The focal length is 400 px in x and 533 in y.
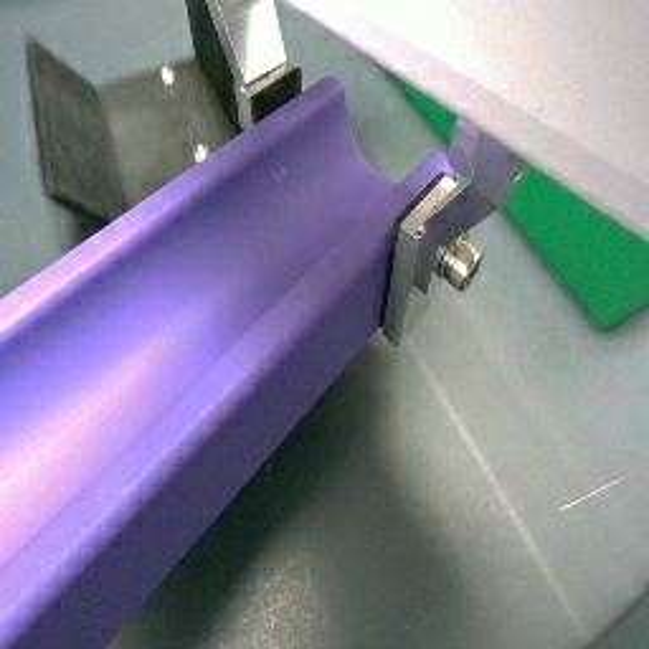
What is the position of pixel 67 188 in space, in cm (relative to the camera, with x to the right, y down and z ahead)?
(-11.6, -4.7, 18.1)

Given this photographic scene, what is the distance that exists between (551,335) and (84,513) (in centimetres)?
19.1

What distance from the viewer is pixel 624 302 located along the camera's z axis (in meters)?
0.17

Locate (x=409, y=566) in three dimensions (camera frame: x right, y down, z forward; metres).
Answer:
(0.033, 0.064, 0.139)

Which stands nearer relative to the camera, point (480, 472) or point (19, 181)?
point (480, 472)

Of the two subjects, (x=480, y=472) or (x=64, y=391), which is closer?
(x=64, y=391)

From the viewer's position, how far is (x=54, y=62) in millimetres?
239

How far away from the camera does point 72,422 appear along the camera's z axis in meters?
0.11

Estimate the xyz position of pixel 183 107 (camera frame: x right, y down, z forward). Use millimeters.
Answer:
(-87, -106, 256)

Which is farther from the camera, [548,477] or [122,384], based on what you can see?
[548,477]

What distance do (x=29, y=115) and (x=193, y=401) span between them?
26.7cm

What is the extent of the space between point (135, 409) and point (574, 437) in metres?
0.17

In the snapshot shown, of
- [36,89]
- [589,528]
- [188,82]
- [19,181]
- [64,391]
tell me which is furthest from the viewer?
[188,82]

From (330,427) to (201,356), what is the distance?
6.4 cm

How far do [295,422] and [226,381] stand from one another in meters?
0.04

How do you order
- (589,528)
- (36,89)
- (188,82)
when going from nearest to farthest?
(589,528), (36,89), (188,82)

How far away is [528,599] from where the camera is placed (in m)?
0.13

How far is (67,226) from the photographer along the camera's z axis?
215mm

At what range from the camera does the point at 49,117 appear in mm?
203

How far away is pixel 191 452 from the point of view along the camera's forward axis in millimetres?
88

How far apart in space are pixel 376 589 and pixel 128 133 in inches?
9.24

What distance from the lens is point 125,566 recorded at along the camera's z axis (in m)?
0.09

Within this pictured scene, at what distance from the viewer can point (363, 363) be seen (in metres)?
0.18
